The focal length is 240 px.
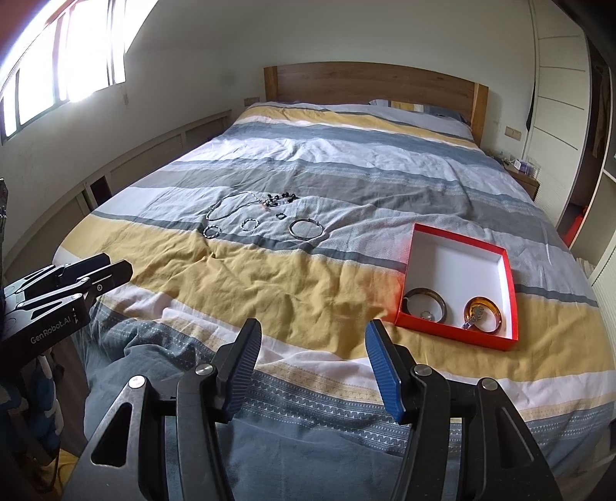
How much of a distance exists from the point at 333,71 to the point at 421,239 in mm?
1774

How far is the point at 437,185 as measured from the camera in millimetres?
625

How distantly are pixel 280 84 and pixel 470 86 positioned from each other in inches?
61.81

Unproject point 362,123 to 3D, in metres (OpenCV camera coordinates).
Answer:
(0.301, -0.852, 1.258)

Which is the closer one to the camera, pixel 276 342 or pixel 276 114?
pixel 276 342

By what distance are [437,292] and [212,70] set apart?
2.37 meters

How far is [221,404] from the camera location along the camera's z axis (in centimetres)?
6.3

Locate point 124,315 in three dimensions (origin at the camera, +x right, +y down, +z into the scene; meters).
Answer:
(-0.339, 0.094, 0.317)

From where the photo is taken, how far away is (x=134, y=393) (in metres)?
0.06

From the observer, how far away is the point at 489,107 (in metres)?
1.20

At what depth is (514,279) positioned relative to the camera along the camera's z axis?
0.35m

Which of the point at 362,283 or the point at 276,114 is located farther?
the point at 276,114

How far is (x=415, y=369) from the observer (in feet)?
0.25

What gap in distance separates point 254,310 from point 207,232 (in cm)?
25.5

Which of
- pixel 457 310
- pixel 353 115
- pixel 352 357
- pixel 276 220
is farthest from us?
pixel 353 115

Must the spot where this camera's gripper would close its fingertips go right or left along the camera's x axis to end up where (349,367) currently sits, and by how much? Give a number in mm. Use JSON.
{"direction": "right", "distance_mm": 41}

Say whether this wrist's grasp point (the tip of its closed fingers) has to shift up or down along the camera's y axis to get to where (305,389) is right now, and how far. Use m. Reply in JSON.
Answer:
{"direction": "down", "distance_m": 0.107}

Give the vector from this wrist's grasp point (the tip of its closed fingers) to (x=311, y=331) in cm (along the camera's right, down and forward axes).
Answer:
(-0.4, 5.4, 17.8)

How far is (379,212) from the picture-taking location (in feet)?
1.70

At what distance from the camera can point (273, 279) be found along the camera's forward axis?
381 mm

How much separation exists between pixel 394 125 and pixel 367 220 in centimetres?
113.8

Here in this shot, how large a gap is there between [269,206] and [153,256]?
29.4cm

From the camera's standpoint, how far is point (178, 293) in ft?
1.18

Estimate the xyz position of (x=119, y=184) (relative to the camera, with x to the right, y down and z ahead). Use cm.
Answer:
(-127.0, -51.3, 110.0)

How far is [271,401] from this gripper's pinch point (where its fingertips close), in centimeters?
16.7

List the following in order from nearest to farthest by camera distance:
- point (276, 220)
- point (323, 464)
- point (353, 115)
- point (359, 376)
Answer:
point (323, 464) < point (359, 376) < point (276, 220) < point (353, 115)

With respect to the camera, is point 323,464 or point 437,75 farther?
point 437,75
